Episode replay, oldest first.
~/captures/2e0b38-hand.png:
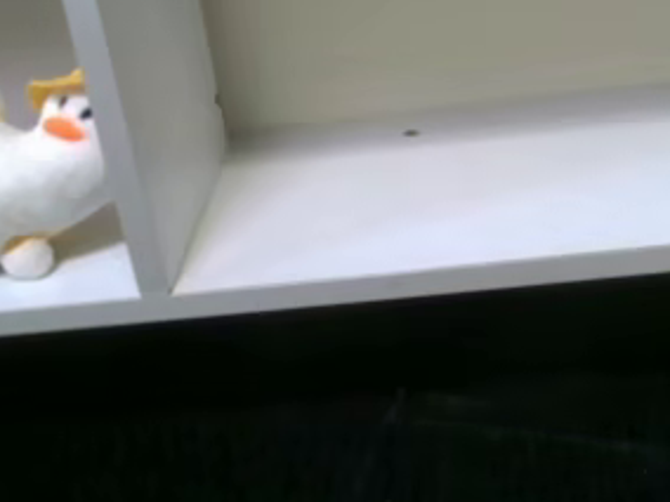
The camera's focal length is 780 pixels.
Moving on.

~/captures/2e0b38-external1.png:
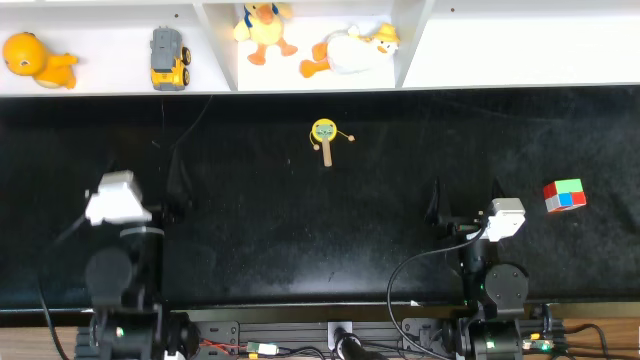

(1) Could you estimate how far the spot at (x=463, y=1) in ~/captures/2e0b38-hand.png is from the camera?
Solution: 0.437 meters
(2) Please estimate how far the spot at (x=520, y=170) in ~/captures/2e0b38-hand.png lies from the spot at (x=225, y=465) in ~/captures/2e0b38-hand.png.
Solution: 0.201 meters
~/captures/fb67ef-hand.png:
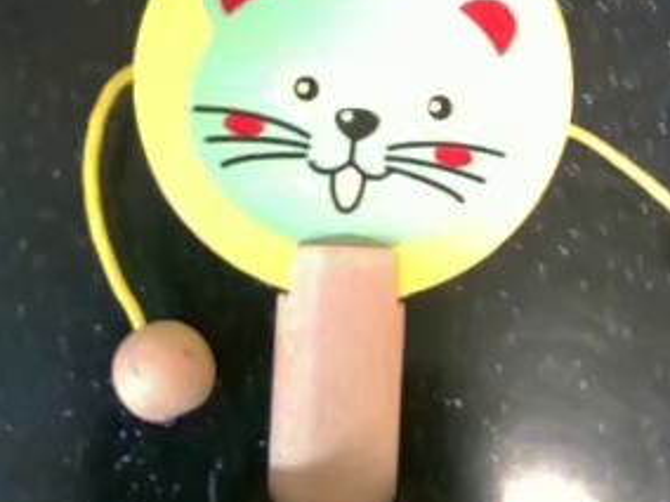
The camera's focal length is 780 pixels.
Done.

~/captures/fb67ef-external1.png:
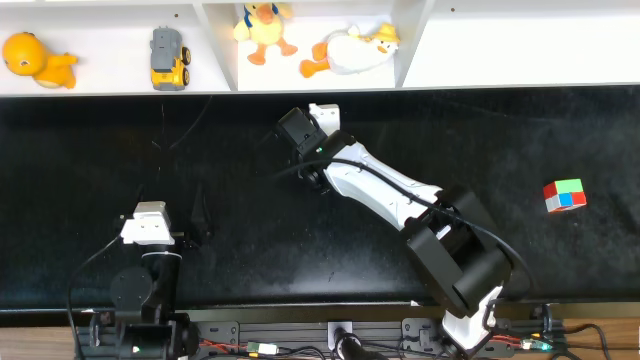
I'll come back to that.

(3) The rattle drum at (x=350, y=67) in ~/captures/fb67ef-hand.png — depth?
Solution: 0.079 meters
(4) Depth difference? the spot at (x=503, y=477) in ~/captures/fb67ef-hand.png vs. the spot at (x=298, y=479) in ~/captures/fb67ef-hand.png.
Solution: 0.021 meters
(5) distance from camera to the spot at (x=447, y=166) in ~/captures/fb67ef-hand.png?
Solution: 0.081 meters
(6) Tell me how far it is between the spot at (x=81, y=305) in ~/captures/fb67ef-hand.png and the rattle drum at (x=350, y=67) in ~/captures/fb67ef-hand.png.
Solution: 0.045 meters
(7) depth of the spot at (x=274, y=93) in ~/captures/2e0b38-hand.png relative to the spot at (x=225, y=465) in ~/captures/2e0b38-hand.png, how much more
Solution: 0.110 meters
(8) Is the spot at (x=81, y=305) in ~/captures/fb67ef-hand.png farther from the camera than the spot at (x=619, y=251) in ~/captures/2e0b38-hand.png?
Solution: No
